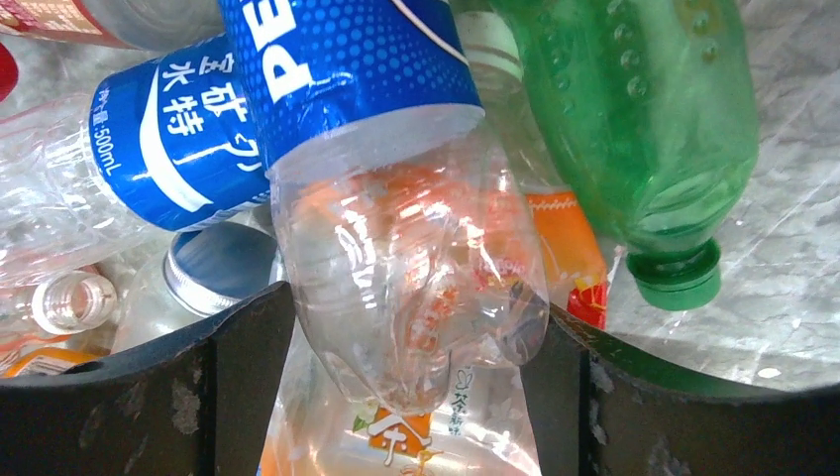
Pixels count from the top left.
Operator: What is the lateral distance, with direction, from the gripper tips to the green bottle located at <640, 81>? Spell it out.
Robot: sixty-six millimetres right
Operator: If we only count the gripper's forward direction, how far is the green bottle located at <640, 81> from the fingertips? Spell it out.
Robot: twenty-six millimetres
